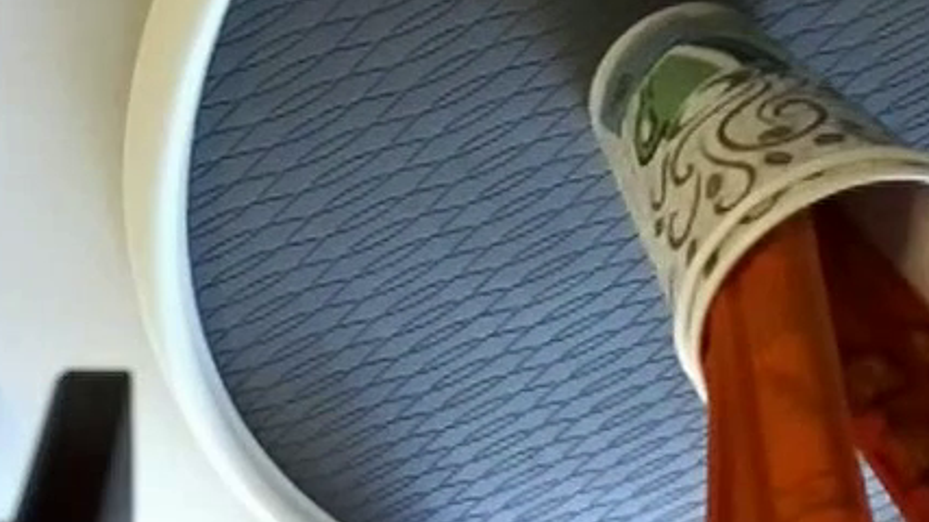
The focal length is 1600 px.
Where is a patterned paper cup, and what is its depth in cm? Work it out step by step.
Pixel: (734, 138)
Endpoints: (642, 242), (908, 146)
Span in the image = sqrt((908 - 642)**2 + (242 - 146)**2) = 283 px
Actual span ~ 7.3 cm
Depth = focal length * actual span / span in the image = 1600 * 7.3 / 283 = 41.3 cm
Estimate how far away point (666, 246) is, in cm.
43.6
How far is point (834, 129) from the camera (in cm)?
41.7
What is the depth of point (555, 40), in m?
0.500
